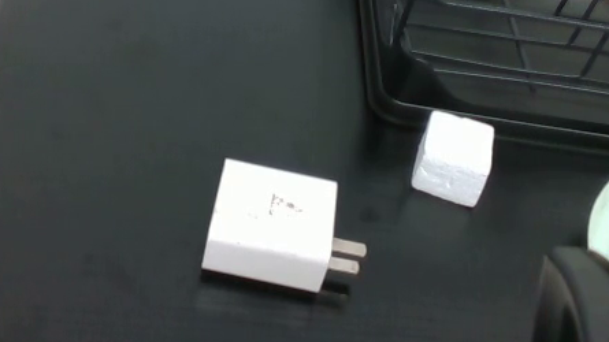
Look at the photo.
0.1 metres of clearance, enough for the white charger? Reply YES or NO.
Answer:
YES
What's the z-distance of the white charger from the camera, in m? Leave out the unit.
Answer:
0.358
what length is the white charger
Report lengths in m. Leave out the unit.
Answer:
0.071
